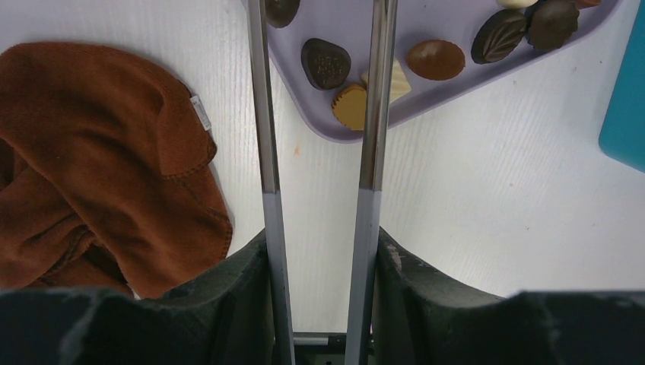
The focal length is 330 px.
- How wide must the gripper open to fit around the chocolate located at (325, 58)? Report lengths in cm.
= 3.1
- I'd like the distance from the camera to the reddish-brown cloth. Report lengths in cm.
= 22.8
